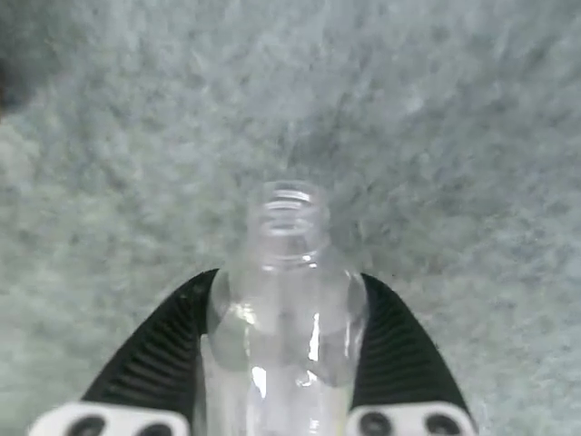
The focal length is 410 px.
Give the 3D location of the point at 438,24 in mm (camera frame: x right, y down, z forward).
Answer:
(32, -44, 94)

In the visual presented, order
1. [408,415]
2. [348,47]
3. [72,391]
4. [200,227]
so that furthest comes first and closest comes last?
[72,391], [200,227], [348,47], [408,415]

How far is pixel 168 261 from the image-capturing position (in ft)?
0.43

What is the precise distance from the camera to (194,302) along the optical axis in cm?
11.2

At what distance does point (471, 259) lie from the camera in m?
0.12

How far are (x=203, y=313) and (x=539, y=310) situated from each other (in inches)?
4.04

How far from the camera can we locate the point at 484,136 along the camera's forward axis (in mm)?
105

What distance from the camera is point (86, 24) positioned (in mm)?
101

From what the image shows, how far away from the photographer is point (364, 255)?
0.12 meters

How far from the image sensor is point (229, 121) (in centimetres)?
10.9

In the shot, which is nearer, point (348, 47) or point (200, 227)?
point (348, 47)

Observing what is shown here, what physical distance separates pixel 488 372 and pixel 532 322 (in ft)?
0.08

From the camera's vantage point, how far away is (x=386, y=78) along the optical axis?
10.0cm

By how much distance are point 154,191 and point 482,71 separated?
0.09 m

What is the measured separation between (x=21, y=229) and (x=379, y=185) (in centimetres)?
11.3

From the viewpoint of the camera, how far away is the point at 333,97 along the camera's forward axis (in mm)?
103

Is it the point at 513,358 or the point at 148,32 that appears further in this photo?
the point at 513,358

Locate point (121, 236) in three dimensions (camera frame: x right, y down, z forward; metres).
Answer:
(-0.056, 0.005, 0.129)

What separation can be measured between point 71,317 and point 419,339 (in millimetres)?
121

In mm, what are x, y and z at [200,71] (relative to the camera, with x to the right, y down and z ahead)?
(-25, -37, 103)

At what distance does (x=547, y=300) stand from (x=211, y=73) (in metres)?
0.12

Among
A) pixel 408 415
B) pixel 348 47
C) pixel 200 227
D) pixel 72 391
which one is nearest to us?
pixel 408 415

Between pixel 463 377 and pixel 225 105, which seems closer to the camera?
pixel 225 105
